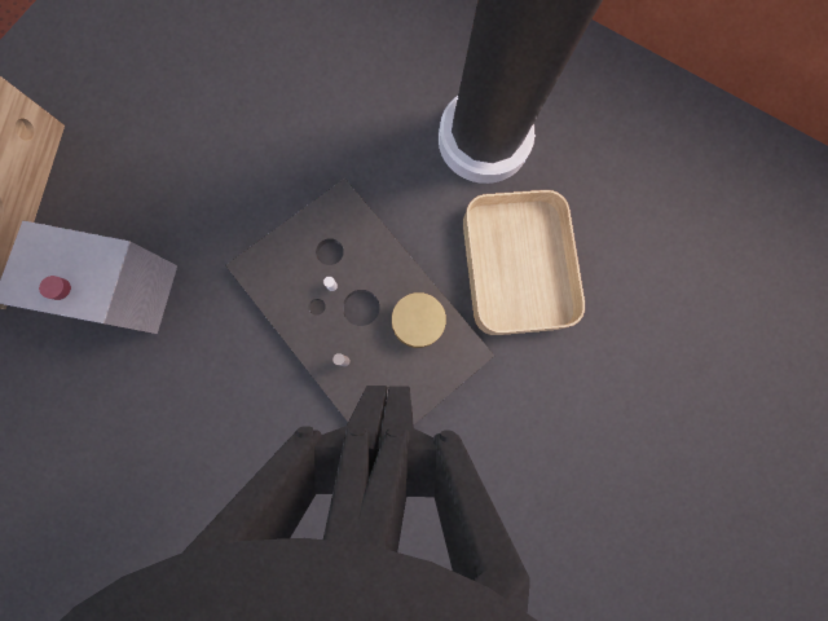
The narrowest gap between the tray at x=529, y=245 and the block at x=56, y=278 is 0.263 m.
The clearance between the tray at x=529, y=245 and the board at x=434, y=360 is 0.008 m.
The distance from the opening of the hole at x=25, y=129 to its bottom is 0.007 m.
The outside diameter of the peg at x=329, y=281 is 0.009 m.
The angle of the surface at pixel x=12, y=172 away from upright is 0°.
